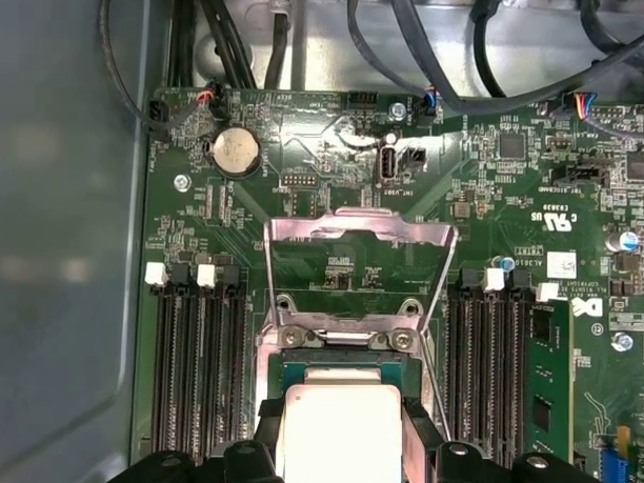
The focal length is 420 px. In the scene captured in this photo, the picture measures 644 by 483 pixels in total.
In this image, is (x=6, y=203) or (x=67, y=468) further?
(x=67, y=468)

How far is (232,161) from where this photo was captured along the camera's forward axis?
0.179m

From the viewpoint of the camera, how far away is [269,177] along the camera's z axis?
0.185m

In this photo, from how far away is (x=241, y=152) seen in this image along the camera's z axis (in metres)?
0.180

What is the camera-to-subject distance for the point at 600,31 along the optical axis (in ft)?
0.583

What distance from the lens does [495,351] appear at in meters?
0.177

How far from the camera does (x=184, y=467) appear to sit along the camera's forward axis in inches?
3.78

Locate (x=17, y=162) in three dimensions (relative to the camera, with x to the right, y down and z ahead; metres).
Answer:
(-0.082, -0.021, 0.110)

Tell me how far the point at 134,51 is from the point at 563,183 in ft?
0.638

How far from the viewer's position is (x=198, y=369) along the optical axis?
0.176m

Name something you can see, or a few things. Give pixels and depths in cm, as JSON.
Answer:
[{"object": "cpu", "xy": [342, 411], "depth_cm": 15.1}]

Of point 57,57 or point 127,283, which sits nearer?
point 57,57

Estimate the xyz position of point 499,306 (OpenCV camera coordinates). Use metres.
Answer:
(0.075, 0.028, 0.176)

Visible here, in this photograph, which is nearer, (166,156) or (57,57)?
(57,57)

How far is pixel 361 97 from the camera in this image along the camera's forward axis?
18.4cm

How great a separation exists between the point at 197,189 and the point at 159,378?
0.082 metres

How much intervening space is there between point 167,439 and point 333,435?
0.074 m
